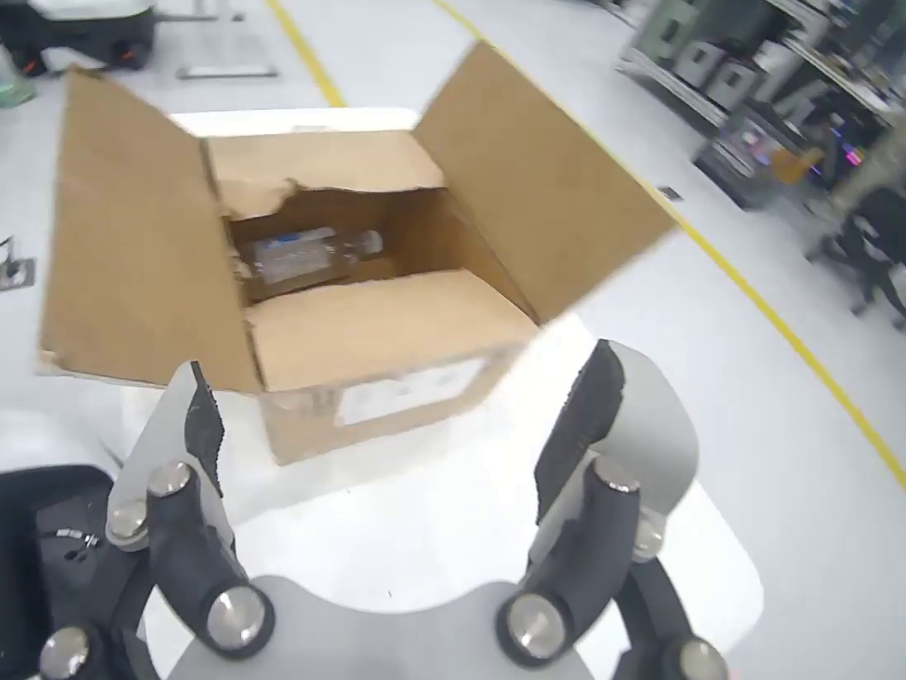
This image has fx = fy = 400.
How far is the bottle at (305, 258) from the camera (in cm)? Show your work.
Actual span ≈ 16.2 cm
Edge pixels: (250, 272), (381, 240)
Span in pixels = √((381 - 250)² + (272 - 240)²) = 135 px
Distance from the camera = focal length × actual span / span in pixels = 400 × 16.2 / 135 = 48.0 cm
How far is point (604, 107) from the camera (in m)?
2.504
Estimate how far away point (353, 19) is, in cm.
251.0
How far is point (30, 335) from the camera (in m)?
1.031
